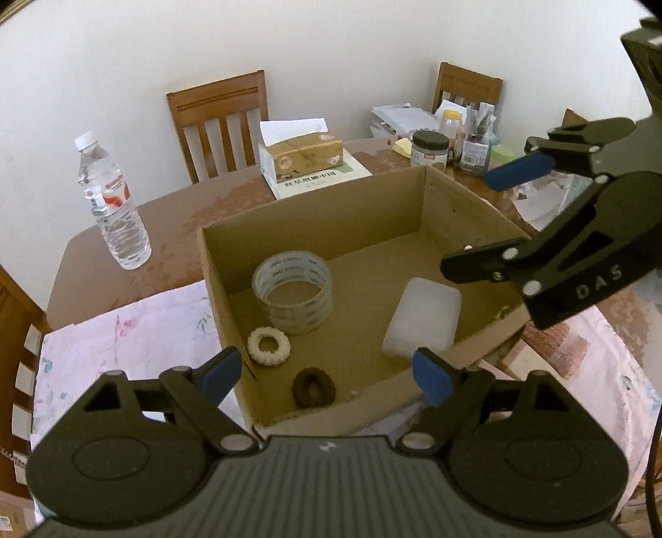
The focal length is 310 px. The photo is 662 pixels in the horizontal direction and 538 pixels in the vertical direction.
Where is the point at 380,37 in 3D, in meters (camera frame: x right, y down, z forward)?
(0.237, -1.075, 1.054)

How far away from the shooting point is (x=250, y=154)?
45.94 inches

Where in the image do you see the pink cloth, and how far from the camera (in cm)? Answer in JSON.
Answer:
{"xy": [137, 327], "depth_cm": 32.5}

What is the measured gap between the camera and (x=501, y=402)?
78mm

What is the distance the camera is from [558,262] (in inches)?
3.10

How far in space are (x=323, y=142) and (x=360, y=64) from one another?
0.961m

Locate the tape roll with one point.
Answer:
(293, 297)

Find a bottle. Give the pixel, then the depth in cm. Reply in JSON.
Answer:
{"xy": [114, 207], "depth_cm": 34.1}

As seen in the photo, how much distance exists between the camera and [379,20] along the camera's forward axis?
3.251ft

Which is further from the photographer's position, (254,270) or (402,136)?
(402,136)

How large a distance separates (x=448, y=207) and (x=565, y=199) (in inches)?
8.58

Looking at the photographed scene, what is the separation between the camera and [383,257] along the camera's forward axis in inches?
15.63

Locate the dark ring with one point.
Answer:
(313, 387)

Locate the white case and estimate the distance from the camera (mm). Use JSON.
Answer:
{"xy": [423, 324], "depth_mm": 276}

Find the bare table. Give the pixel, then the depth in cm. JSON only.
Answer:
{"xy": [174, 215], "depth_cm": 50.7}

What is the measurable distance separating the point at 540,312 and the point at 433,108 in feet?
5.231

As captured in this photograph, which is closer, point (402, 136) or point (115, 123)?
point (402, 136)

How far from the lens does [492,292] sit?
32.5 centimetres

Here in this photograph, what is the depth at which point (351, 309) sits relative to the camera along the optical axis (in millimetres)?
342

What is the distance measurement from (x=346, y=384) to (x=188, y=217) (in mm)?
403

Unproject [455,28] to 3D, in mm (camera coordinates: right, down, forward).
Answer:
(610, -1187, 1006)

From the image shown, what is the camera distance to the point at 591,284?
2.53 inches

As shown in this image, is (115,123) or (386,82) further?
(386,82)
